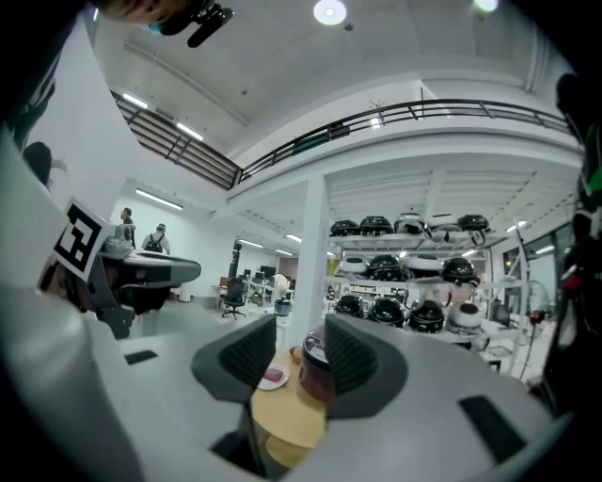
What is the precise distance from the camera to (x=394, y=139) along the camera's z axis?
1186 millimetres

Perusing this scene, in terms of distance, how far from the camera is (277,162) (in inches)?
106.61

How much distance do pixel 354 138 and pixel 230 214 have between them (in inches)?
121.17

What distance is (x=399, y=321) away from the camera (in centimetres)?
100.1

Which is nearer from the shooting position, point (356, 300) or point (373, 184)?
point (356, 300)

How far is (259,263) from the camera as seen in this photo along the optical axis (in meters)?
6.40

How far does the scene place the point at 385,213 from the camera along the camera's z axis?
8.903 feet

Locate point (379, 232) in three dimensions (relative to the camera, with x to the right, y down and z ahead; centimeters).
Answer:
(70.5, -8.8, 118.1)

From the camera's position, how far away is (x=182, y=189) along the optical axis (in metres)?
2.37

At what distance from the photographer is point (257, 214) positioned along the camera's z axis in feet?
12.09

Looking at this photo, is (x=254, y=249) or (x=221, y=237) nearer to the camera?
(x=221, y=237)

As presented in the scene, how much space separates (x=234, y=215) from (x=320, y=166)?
8.426ft

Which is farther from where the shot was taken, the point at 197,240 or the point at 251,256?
the point at 251,256

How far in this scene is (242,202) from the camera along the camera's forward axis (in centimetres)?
263.4

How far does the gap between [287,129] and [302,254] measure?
3809 millimetres

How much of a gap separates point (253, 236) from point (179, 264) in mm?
5914

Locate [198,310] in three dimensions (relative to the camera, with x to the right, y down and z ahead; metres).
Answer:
(-2.426, 1.586, 2.727)

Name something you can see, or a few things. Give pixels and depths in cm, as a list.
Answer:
- cooker (311, 362): 34.2 cm
